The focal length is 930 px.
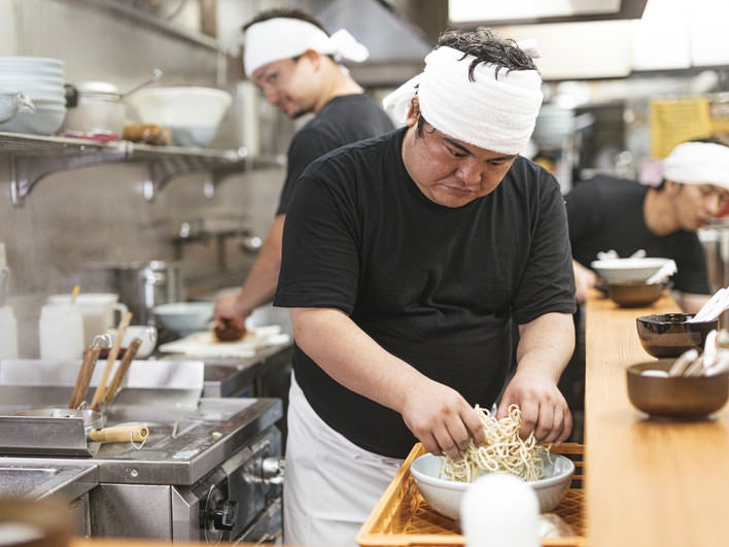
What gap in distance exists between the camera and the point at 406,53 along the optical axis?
490 centimetres

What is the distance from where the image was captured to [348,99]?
316cm

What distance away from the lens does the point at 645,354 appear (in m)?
1.90

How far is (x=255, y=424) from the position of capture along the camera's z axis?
2468 millimetres

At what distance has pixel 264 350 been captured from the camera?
3.30 m

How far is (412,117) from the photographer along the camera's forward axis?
1.97m

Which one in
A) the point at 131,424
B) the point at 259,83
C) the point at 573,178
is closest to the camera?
the point at 131,424

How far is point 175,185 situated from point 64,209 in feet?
3.53

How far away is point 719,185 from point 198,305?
2.11m

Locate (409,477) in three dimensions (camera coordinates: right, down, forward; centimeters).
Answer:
(8, 34, 158)

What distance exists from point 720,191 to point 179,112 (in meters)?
2.14

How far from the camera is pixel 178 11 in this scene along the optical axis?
4.07m

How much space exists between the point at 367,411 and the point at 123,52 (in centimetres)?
216

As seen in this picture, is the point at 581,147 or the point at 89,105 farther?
the point at 581,147

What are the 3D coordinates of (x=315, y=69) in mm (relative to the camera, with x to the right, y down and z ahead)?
(-177, -740, 3388)

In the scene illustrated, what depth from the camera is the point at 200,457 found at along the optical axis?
207 centimetres

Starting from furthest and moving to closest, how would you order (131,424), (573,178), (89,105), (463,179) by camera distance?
(573,178) > (89,105) > (131,424) > (463,179)

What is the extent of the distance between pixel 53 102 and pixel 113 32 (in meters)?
1.22

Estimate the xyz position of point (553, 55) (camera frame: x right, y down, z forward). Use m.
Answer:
(0.97, -1.12, 4.81)

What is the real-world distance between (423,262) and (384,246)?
0.09 meters

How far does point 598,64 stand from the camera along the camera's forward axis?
4.81m

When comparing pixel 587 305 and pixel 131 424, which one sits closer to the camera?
pixel 131 424

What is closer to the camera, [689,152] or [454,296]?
[454,296]
